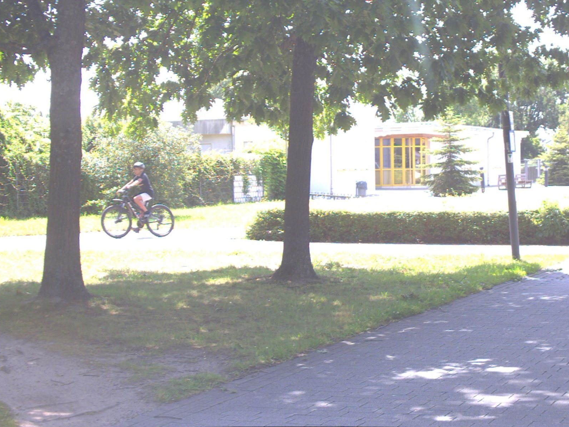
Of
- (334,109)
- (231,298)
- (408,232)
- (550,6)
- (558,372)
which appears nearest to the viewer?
(558,372)

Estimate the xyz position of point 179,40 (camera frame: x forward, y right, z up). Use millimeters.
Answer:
(17042, -1476, 2403)

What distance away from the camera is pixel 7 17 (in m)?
11.6

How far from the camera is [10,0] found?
41.2ft

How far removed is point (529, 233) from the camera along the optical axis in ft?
76.5

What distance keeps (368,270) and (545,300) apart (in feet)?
14.6

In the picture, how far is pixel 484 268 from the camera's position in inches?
718

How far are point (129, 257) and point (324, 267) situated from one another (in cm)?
326

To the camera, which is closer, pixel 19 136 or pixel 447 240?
pixel 447 240

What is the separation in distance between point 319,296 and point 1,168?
1773cm

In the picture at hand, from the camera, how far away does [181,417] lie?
8.04m

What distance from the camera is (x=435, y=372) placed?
948 centimetres

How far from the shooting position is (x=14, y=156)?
3102cm

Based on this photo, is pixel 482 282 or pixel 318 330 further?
pixel 482 282

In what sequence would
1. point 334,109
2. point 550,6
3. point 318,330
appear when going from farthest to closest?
point 334,109
point 550,6
point 318,330

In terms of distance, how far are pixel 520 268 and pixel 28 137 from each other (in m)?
18.5

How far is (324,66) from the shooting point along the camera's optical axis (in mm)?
15877

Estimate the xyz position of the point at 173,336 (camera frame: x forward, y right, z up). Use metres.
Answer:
(11.25, -1.02, -1.12)

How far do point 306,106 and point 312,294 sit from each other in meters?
2.61

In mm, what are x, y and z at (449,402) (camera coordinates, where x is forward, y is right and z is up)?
(8267, 1121, -1276)

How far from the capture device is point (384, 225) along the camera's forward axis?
23.4 m

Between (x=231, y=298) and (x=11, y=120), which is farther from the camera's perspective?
(x=11, y=120)

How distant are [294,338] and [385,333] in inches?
42.9
